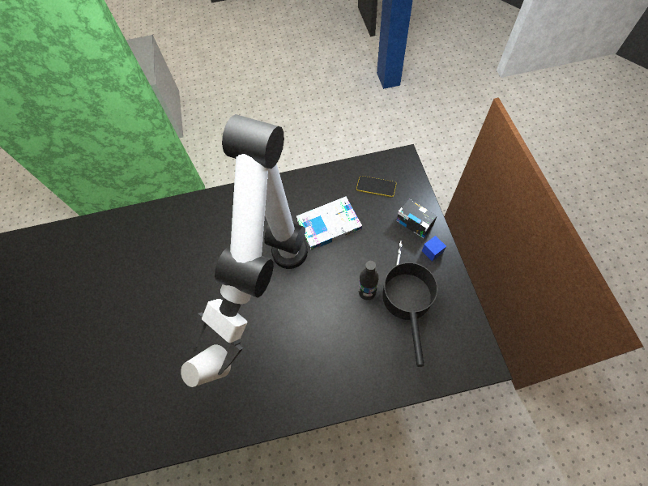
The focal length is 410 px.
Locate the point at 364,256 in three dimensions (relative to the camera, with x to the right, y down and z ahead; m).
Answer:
(0.144, 0.048, 1.474)

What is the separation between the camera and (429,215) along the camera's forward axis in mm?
1451

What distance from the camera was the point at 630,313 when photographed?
6.871ft

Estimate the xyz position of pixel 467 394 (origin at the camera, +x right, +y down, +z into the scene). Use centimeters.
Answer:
(68.7, 72.6, 196.0)

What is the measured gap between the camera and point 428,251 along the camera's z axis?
143.3 centimetres

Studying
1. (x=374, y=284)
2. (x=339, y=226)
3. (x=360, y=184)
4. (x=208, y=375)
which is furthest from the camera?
(x=360, y=184)

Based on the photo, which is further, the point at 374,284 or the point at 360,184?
the point at 360,184

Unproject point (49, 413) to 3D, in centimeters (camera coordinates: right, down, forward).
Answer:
(-86.3, 53.5, 128.7)

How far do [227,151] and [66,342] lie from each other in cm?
96.8

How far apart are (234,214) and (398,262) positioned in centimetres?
70.2

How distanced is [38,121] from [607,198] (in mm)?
2978

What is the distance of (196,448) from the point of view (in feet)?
4.007

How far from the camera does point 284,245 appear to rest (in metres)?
1.330

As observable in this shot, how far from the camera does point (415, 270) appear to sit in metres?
1.392

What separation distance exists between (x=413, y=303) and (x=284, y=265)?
46.0 centimetres

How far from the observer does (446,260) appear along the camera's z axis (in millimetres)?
1451

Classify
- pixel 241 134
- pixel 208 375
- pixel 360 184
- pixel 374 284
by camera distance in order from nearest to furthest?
pixel 241 134, pixel 208 375, pixel 374 284, pixel 360 184

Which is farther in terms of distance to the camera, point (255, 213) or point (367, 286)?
point (367, 286)

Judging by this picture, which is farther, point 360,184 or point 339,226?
point 360,184

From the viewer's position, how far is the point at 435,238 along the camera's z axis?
143.2cm

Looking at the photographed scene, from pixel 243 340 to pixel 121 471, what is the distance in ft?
1.645

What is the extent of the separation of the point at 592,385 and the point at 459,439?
69.5 cm

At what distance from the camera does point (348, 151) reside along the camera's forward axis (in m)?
2.648
